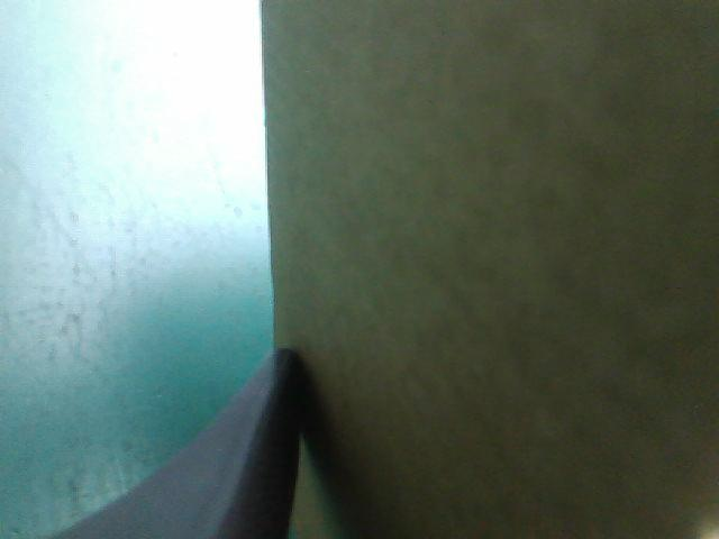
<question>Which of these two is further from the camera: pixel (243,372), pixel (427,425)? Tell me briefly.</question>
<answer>pixel (243,372)</answer>
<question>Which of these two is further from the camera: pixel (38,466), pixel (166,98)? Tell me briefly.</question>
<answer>pixel (166,98)</answer>
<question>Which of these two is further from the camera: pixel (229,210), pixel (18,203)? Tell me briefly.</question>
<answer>pixel (229,210)</answer>
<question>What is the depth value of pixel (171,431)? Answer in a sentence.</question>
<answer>It's roughly 28.6 centimeters from the lens.</answer>
